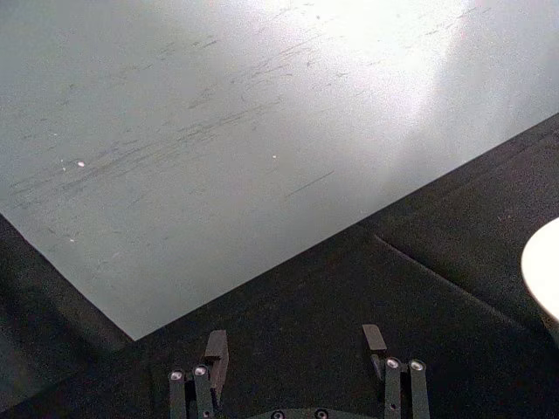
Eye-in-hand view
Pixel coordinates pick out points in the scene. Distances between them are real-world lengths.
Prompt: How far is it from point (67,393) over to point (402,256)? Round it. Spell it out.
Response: Thirty-nine centimetres.

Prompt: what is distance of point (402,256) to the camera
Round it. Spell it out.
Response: Thirty-six centimetres.

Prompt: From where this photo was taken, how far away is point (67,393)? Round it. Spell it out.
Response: Thirty-seven centimetres.

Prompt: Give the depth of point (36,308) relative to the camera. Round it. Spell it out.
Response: Fifty-three centimetres.

